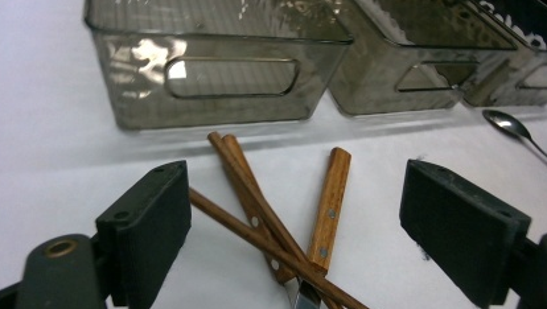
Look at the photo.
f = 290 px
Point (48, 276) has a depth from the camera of 2.0 in.
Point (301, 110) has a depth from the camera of 9.1 in.
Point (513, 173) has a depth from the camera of 10.8 in.
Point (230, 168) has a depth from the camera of 7.3 in.
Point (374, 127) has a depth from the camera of 10.3 in.
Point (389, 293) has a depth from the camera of 6.8 in.
